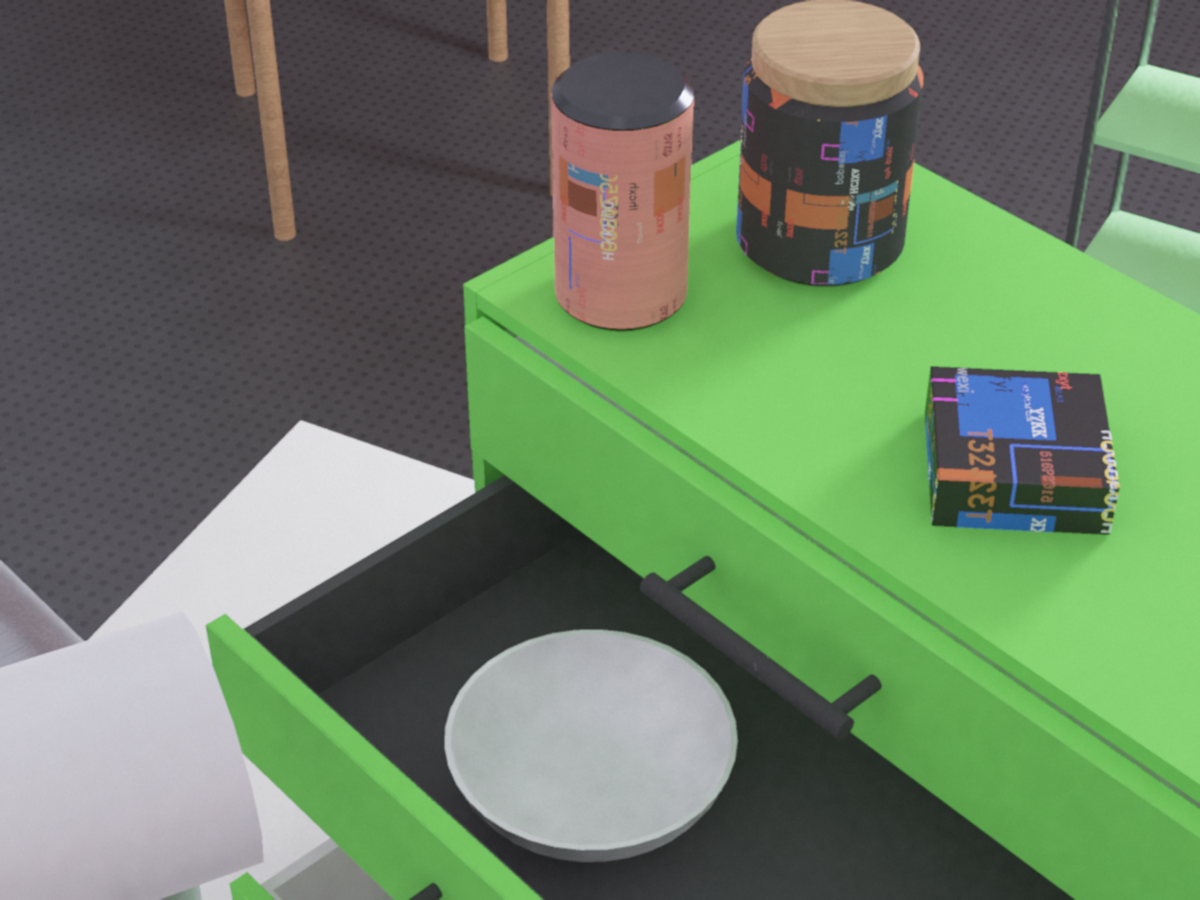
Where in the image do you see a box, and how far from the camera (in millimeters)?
[1019,451], 929 millimeters

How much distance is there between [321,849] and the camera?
3.918 feet

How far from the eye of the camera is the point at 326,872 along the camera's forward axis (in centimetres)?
120.0

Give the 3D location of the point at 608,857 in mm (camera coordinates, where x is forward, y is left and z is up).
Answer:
(991, -4, -190)

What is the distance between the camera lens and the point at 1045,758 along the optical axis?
2.851 feet

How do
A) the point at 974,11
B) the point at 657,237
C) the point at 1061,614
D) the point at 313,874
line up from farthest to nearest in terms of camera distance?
the point at 974,11 → the point at 313,874 → the point at 657,237 → the point at 1061,614

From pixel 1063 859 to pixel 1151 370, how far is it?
0.838ft

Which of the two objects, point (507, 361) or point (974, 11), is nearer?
point (507, 361)

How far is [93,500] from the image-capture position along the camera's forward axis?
2440 millimetres

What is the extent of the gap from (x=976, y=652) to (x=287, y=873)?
417 millimetres

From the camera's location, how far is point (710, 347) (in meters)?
1.03

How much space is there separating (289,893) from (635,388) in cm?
37.9

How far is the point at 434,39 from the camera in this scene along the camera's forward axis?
3238 mm

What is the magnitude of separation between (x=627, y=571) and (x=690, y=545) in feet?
0.62

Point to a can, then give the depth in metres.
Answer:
[621, 189], 0.984 metres

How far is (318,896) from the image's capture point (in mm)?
1207

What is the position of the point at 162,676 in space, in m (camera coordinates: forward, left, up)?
(0.710, 0.146, -0.076)

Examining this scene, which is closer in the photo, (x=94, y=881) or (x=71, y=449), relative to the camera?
(x=94, y=881)

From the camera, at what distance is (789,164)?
40.29 inches
